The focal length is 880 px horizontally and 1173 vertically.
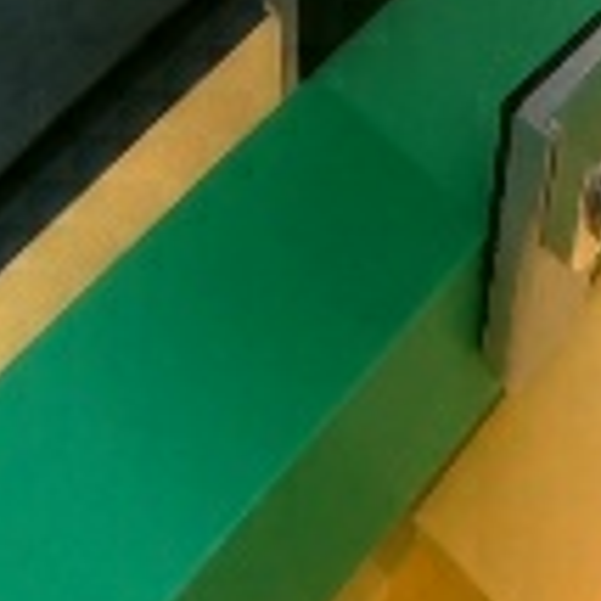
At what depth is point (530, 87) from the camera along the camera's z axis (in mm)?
109

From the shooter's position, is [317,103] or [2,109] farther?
[2,109]

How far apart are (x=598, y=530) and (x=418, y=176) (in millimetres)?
60

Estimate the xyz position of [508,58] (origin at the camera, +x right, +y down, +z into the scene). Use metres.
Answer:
(0.032, -0.028, 0.137)

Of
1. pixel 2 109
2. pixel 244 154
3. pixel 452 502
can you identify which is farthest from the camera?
pixel 2 109

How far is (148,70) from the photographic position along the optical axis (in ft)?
0.997

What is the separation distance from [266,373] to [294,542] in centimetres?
1.7

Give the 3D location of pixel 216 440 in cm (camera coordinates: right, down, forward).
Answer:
(-1.0, 1.3, 10.9)

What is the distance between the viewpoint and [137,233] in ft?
0.648

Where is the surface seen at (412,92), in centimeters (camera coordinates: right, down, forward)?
(1.7, -2.3, 13.5)

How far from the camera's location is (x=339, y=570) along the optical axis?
0.129 meters

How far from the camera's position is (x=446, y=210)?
0.405 ft

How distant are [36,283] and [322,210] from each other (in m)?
0.092

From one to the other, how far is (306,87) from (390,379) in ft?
0.131

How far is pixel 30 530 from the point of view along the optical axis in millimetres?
105

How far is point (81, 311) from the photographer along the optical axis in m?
0.120

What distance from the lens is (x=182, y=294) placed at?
0.120 meters

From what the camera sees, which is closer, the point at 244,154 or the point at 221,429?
the point at 221,429

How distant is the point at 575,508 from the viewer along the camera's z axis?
5.94 inches

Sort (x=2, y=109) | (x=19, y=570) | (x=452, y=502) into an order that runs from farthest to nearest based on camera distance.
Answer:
(x=2, y=109) → (x=452, y=502) → (x=19, y=570)

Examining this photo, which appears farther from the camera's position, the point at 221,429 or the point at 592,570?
the point at 592,570

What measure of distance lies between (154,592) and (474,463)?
0.075m

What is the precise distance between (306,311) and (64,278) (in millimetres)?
93
